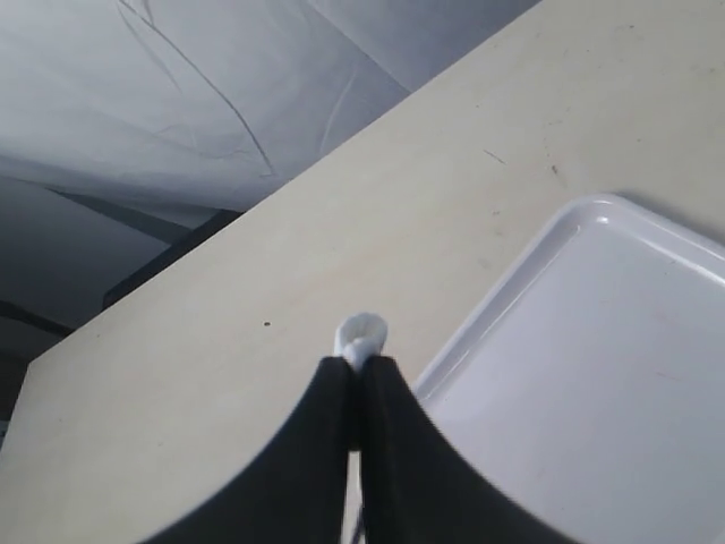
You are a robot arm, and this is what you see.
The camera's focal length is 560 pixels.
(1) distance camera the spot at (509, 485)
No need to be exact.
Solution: 33 centimeters
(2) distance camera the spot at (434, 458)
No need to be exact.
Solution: 8 centimeters
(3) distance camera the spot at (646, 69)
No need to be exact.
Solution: 39 centimeters
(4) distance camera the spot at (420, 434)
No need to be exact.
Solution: 9 centimeters
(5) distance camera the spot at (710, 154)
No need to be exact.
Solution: 34 centimeters
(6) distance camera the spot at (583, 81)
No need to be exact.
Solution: 43 centimeters
